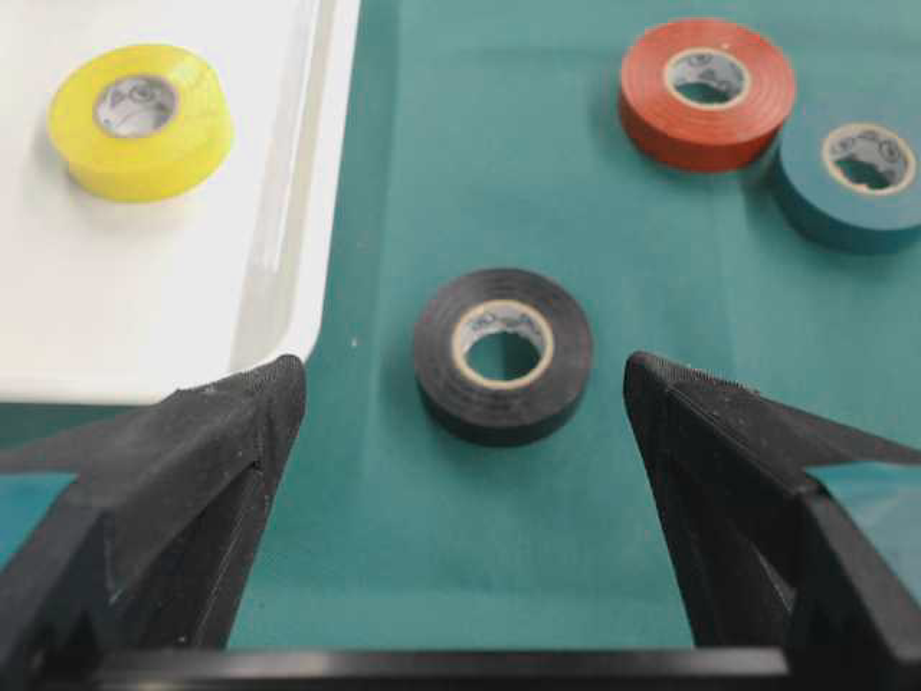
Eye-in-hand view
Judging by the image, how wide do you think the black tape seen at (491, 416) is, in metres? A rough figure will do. roughly 0.06 m
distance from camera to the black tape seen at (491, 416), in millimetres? roughly 321 mm
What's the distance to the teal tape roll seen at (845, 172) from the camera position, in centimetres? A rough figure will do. roughly 39 cm
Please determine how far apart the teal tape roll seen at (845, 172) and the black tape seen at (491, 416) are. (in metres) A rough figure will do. roughly 0.20 m
